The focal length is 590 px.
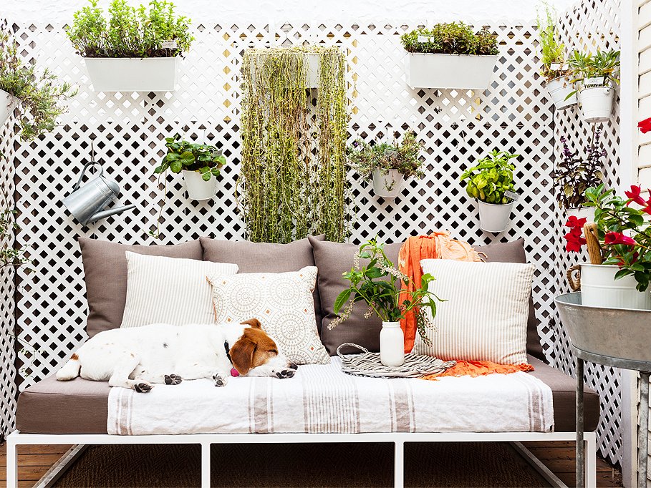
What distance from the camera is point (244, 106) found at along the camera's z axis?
3250mm

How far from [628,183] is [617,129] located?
15.6 inches

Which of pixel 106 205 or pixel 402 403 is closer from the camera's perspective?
pixel 402 403

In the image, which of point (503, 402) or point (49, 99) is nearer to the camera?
point (503, 402)

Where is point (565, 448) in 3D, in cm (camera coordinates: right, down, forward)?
(126, 107, 313)

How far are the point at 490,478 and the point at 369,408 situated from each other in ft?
2.77

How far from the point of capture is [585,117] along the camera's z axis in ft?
9.56

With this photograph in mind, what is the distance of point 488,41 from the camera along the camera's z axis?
323 cm

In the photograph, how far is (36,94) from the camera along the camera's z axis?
9.74ft

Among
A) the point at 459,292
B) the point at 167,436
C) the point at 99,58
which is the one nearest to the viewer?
the point at 167,436

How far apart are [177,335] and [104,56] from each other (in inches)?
63.8

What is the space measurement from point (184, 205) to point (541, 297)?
2109mm

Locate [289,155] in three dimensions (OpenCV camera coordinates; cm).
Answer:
(-20, -49, 327)

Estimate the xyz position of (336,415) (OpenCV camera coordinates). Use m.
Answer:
(0.04, 0.65, 2.24)

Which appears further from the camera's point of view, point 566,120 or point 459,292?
point 566,120

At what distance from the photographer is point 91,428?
220 centimetres

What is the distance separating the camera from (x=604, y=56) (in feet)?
9.27

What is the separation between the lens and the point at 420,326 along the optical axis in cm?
260

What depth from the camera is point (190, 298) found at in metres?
2.78

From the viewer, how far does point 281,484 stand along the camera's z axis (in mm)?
2575

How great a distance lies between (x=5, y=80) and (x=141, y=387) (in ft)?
5.52

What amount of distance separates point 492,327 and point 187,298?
140 centimetres

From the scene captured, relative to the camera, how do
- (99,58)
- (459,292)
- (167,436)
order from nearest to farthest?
(167,436), (459,292), (99,58)
